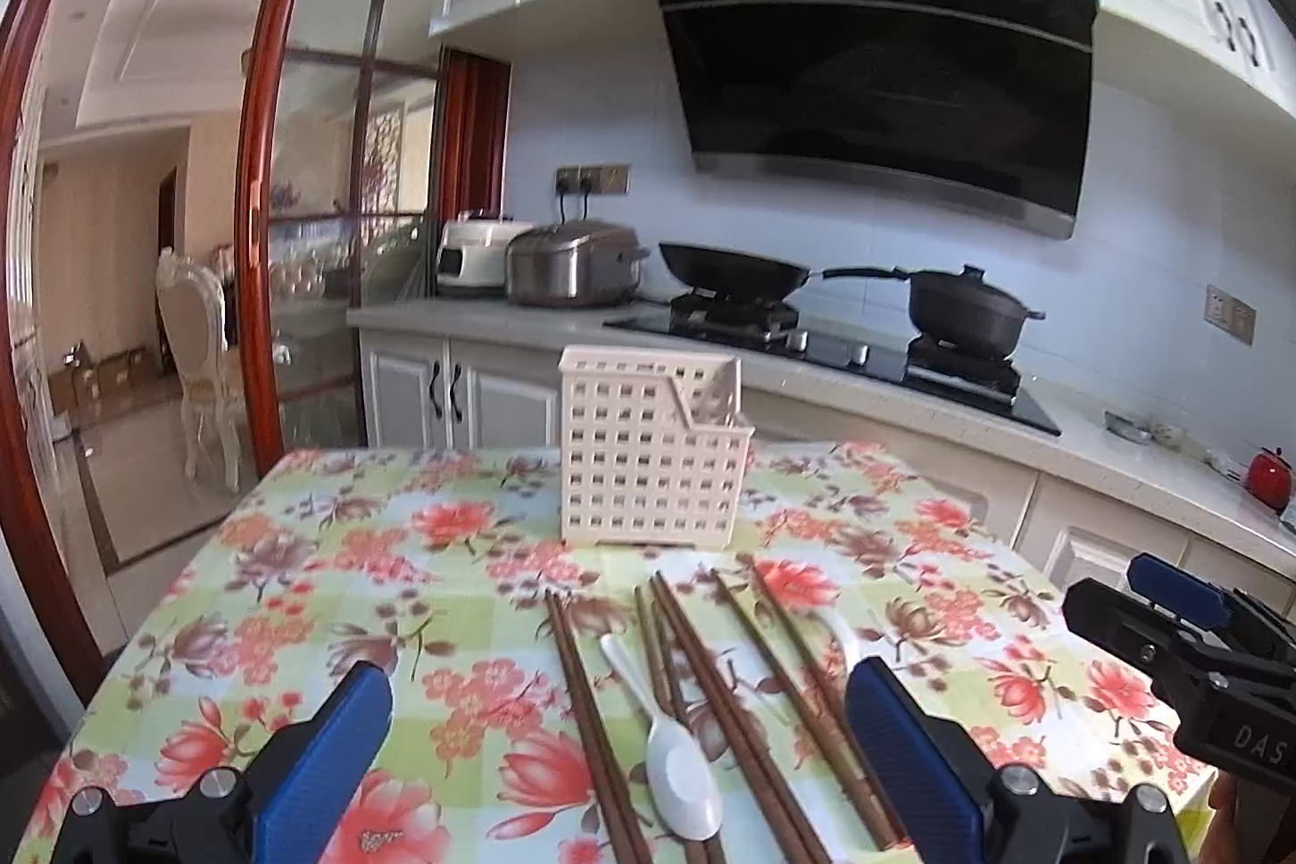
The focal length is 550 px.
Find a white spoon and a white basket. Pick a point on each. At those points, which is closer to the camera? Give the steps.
White spoon: at (677, 772), depth ≈ 23.2 cm
White basket: at (653, 425), depth ≈ 40.4 cm
Comparison: 23.2 < 40.4
Answer: white spoon
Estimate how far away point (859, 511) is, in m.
0.547
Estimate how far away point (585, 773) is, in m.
0.255
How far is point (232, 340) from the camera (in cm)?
181.0
